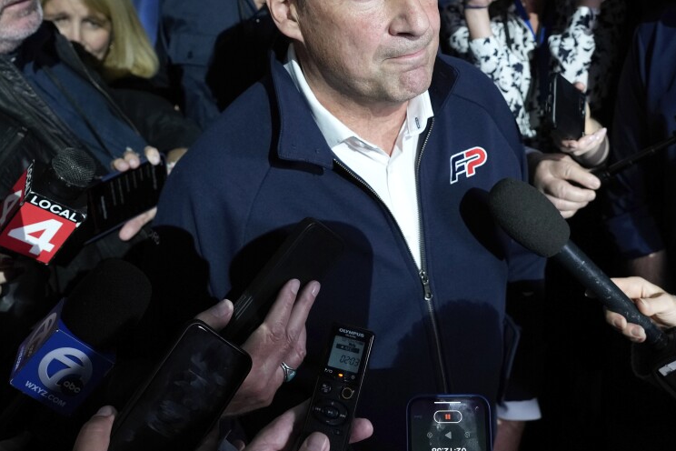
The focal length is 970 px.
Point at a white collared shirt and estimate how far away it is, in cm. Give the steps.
Location: (389, 179)
Edges: (290, 45), (536, 418)
Span in pixels = sqrt((536 - 290)**2 + (418 - 45)**2) = 447 px
Real span ~ 44.4 cm
Distance from the camera = focal length * real span / span in pixels = 970 * 44.4 / 447 = 96.3 cm
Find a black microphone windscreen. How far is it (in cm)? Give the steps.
Location: (106, 303)
Edges: (74, 334), (141, 270)
Span in pixels = sqrt((141 - 74)**2 + (334 - 270)**2) = 93 px
Real span ~ 7.3 cm
Distance from the camera = focal length * real span / span in pixels = 970 * 7.3 / 93 = 76.1 cm
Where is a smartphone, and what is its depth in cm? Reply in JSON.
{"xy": [176, 406], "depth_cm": 67.6}
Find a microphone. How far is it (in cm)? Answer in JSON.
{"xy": [660, 345], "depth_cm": 83.0}
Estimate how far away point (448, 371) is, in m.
0.947
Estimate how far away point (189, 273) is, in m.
0.910
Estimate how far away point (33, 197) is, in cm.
88.0
